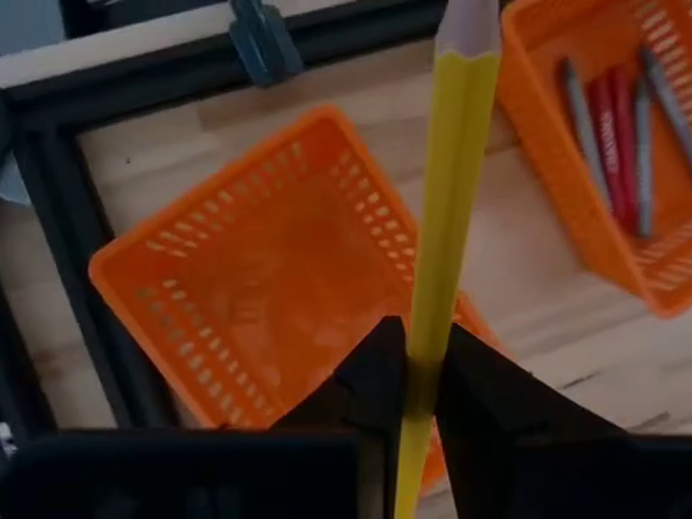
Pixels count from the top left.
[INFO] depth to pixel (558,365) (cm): 25.1
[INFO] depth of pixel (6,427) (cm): 21.2
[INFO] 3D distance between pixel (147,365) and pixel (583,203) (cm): 21.2
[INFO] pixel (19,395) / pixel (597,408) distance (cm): 29.0
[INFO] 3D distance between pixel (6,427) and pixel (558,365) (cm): 26.9
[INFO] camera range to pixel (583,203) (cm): 20.6
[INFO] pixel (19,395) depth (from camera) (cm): 21.4
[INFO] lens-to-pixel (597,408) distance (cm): 25.4
